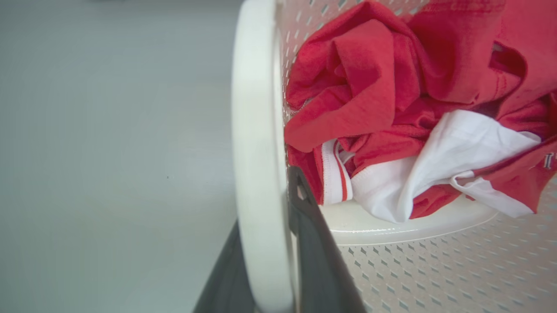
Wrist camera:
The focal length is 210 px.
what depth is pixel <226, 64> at approximately 239 mm
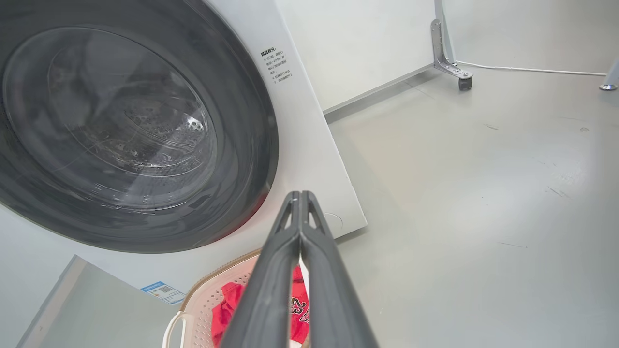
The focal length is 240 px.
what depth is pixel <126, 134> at approximately 410 mm
